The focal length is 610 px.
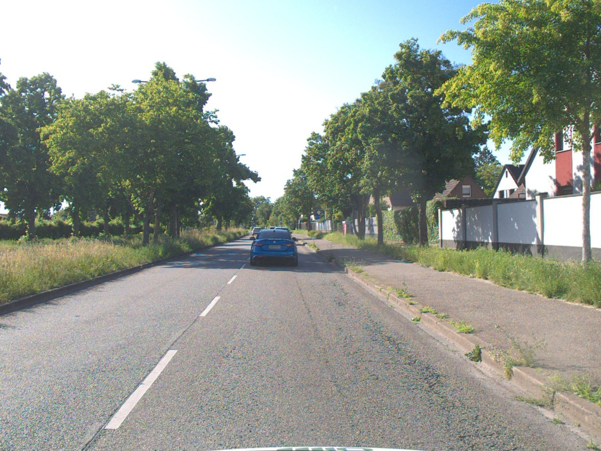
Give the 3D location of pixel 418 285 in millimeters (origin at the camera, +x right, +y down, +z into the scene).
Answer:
(2843, 1372, 14669)

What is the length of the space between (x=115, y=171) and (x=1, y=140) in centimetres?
1971

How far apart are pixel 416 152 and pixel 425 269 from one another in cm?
781

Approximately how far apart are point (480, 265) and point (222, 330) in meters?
8.40

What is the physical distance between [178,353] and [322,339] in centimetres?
215

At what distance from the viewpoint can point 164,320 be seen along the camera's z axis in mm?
10252

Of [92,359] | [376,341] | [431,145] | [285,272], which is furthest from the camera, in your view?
[431,145]

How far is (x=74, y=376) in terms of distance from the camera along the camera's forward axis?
21.0 ft

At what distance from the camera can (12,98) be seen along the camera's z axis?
45314 millimetres

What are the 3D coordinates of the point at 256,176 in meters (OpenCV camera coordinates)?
(-5.67, -6.10, 78.42)

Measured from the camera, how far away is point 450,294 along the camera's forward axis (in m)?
12.6

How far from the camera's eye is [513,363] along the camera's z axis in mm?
6466

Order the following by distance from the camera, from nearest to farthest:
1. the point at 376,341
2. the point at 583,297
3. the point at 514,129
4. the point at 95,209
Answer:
the point at 376,341 → the point at 583,297 → the point at 514,129 → the point at 95,209

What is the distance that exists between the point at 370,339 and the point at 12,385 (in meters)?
4.75

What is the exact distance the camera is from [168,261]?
2818cm

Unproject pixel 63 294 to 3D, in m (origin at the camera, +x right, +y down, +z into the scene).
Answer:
(-5.60, 1.55, 14.28)

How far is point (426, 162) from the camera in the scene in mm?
26258

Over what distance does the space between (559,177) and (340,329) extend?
20.6 meters

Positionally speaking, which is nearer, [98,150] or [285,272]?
[285,272]

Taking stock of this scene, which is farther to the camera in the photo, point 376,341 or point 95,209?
point 95,209

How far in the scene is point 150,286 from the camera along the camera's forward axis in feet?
53.9

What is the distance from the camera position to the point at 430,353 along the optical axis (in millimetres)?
7847

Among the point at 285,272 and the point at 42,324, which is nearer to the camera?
the point at 42,324
